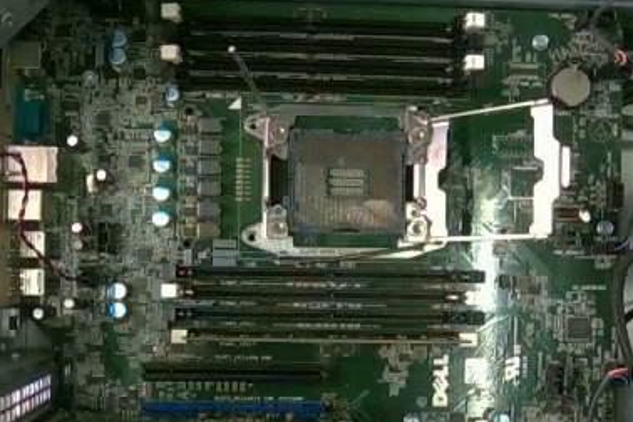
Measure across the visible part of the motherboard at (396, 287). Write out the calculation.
Real span ≈ 29.8 cm
Edge pixels: (12, 284), (606, 290)
Span in pixels = √((606 - 12)² + (290 - 284)²) = 594 px
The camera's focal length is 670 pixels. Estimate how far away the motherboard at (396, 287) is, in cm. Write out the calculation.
Distance from the camera = focal length · real span / span in pixels = 670 · 29.8 / 594 = 33.6 cm
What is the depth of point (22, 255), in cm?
31.4
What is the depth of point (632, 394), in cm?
34.9
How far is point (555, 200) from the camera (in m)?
0.288
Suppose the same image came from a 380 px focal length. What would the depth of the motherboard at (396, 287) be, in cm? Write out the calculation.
Distance from the camera = focal length · real span / span in pixels = 380 · 29.8 / 594 = 19.1 cm
